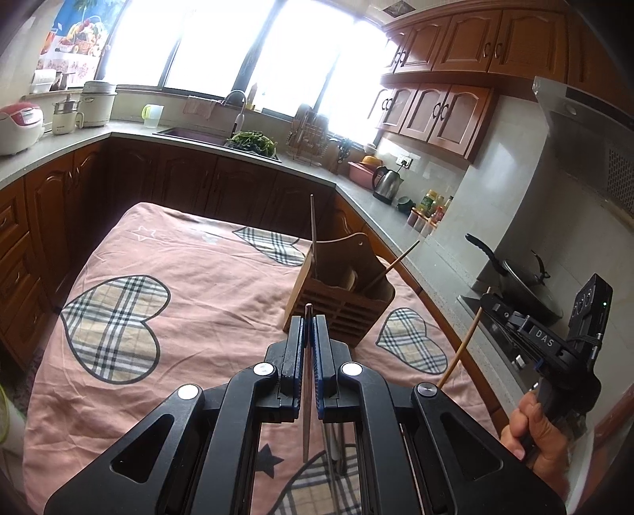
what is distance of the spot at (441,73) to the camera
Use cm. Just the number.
86.7

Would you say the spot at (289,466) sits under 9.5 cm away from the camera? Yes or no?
no

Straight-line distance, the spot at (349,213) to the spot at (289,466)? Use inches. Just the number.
45.7

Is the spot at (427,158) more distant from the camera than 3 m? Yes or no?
no

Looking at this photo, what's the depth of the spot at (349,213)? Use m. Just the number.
1.236

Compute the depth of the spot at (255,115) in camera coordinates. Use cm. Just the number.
155.6

